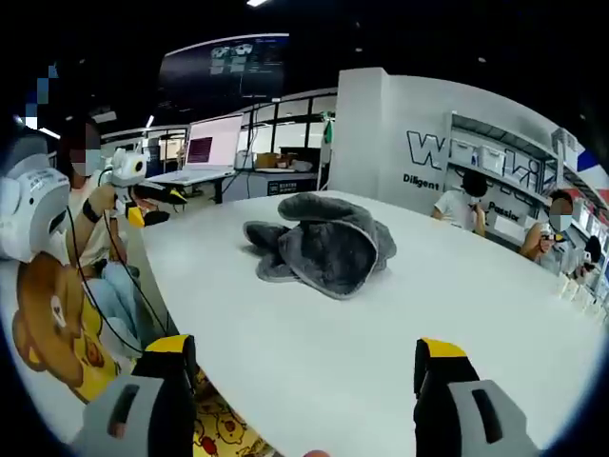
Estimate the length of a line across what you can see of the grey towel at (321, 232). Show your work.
True span ≈ 15.4 cm
Opposite edges: (308, 284), (330, 198)
Span in pixels = √((330 − 308)² + (284 − 198)²) = 89 px
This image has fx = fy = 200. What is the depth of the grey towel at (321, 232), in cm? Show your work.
Distance from the camera = focal length × true span ÷ span in pixels = 200 × 15.4 ÷ 89 = 34.6 cm
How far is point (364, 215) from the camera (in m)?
0.33
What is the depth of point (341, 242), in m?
0.33
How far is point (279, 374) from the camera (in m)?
0.18
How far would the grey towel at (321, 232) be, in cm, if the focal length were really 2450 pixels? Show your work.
Distance from the camera = focal length × true span ÷ span in pixels = 2450 × 15.4 ÷ 89 = 423.9 cm
